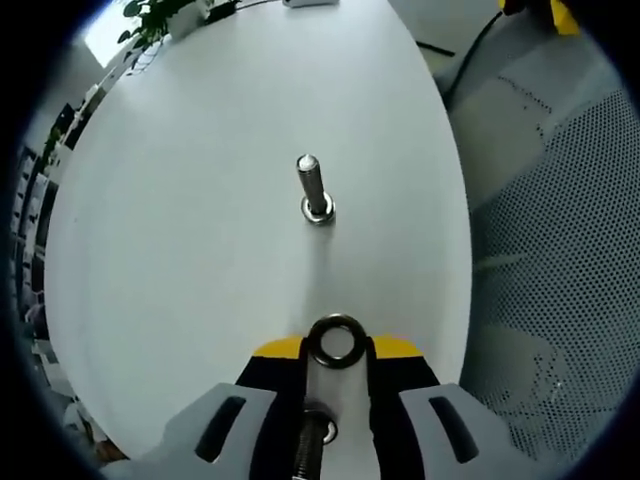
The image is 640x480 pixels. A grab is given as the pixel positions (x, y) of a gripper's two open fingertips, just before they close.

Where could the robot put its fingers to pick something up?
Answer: [[286, 195], [344, 193]]

